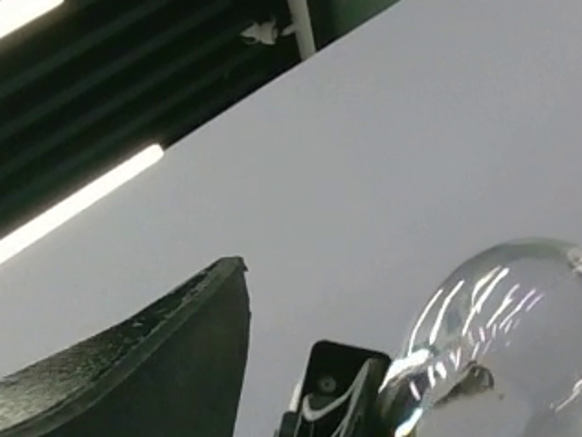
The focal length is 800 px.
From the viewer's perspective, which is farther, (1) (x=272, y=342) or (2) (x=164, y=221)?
(2) (x=164, y=221)

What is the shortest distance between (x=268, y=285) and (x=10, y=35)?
161.0 centimetres

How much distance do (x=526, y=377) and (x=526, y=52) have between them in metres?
0.686

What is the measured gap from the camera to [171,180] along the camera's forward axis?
0.842 meters

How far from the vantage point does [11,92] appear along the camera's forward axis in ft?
7.568

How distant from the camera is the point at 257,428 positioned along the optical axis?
0.737 meters

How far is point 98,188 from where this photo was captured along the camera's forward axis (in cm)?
285.8

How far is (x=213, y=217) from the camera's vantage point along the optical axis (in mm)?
821

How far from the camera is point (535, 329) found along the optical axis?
21.4 cm

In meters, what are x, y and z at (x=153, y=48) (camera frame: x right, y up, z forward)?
(-0.400, 0.514, 2.487)

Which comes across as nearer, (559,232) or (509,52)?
(559,232)

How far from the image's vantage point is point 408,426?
23.2cm

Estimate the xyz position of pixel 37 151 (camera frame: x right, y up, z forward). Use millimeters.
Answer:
(-736, 205, 2546)

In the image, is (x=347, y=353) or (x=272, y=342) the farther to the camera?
(x=272, y=342)

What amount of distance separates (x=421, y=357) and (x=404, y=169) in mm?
585

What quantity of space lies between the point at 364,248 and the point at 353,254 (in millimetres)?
12

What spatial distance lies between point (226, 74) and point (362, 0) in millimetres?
678

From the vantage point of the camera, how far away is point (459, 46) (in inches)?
33.35

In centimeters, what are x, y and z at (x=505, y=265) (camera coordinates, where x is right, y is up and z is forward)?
(6.3, -1.4, 22.5)

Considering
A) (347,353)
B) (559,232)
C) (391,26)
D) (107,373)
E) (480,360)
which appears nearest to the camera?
(107,373)

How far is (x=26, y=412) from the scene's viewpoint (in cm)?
8.5

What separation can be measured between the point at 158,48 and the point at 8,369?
1830 mm

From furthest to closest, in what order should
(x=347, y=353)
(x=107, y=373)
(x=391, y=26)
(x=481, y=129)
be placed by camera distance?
(x=391, y=26), (x=481, y=129), (x=347, y=353), (x=107, y=373)
